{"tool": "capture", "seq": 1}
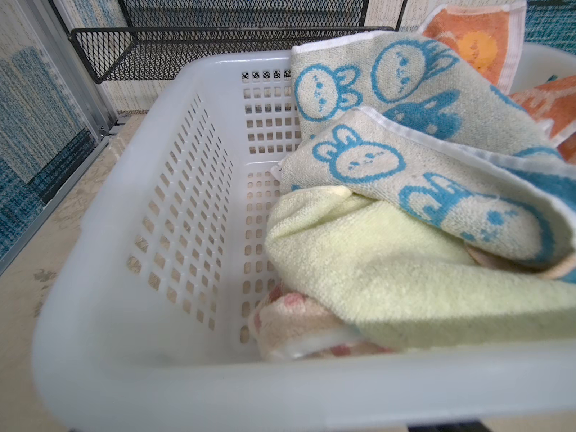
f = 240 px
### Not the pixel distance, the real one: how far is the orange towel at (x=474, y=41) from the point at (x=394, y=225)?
22 cm

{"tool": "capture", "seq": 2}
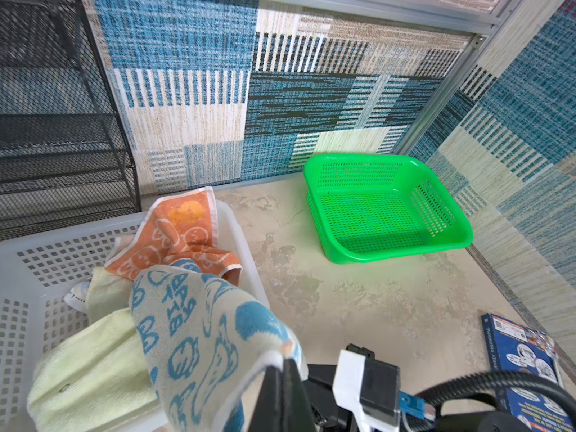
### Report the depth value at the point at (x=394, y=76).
58 cm

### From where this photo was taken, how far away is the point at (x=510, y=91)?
56 cm

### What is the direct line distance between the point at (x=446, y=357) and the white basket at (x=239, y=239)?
46 cm

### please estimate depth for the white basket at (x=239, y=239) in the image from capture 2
40 cm

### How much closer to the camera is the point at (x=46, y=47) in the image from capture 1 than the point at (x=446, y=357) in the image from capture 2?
18 cm

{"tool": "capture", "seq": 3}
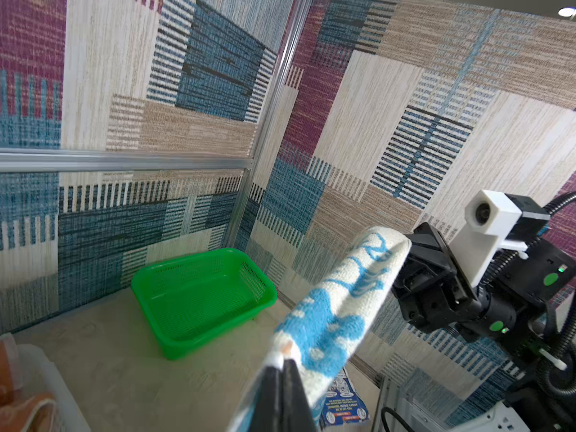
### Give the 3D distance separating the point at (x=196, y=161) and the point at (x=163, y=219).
20 cm

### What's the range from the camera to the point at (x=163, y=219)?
73 cm

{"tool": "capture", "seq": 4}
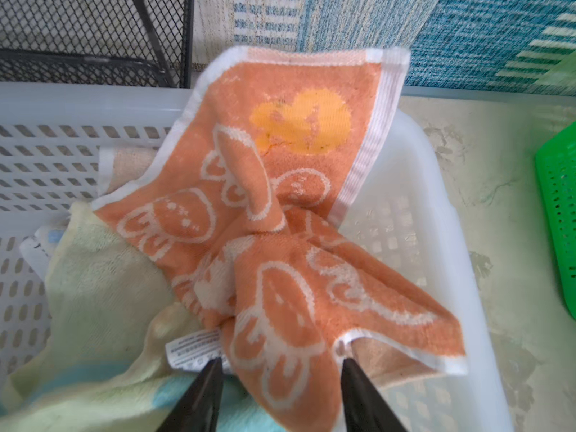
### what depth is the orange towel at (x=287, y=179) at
17 cm

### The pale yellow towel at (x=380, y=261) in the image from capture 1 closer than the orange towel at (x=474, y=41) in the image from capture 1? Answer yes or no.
yes

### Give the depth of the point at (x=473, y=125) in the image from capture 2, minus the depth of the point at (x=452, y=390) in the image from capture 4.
53 cm

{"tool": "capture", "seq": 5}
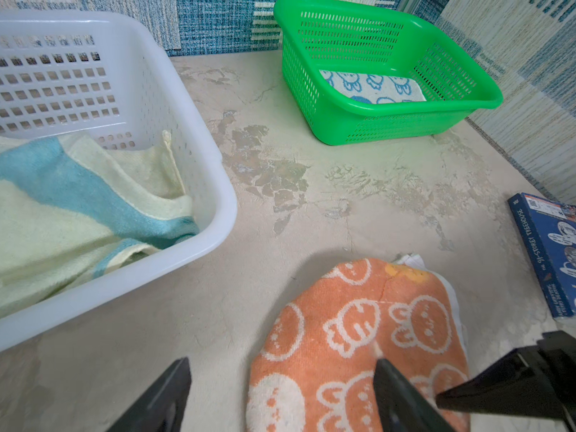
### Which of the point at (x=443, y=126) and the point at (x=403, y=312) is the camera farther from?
the point at (x=443, y=126)

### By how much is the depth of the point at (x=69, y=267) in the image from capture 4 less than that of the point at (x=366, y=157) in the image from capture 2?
46 cm

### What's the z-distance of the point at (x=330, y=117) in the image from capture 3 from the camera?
74 cm

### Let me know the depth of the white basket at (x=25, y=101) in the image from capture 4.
11 cm

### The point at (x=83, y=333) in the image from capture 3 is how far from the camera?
56 cm

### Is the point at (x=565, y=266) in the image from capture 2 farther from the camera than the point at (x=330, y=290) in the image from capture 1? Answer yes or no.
yes

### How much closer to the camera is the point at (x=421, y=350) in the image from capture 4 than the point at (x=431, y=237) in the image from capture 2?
54 cm

